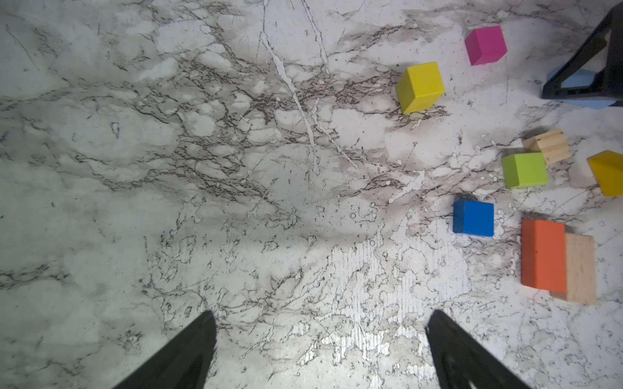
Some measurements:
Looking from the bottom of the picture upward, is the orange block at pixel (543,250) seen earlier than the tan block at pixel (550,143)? yes
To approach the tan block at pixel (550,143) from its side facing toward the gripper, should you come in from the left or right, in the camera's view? left
